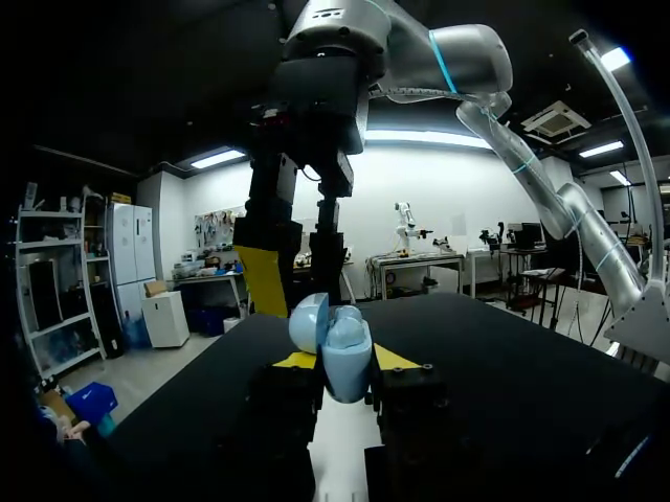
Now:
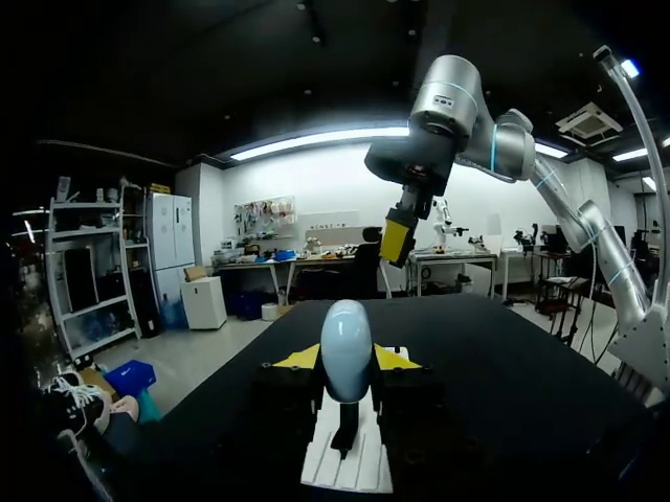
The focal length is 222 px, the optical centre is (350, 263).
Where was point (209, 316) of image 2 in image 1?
[171, 333]
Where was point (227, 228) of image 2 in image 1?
[187, 240]
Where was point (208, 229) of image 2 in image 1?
[169, 241]
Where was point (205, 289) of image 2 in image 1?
[165, 304]
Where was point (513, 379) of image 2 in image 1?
[520, 383]
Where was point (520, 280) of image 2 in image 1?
[488, 280]
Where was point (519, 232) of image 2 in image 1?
[485, 232]
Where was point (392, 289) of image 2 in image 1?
[356, 296]
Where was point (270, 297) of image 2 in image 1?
[232, 311]
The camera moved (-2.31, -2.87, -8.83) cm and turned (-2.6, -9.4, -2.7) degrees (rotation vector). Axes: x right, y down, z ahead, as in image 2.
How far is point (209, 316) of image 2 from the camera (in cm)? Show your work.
In image 1: (171, 333)
Lens distortion: too large to triangulate
Depth ~ 223.3 cm
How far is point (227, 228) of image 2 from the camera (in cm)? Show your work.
In image 1: (187, 240)
Lens distortion: too large to triangulate
Depth ~ 349.6 cm
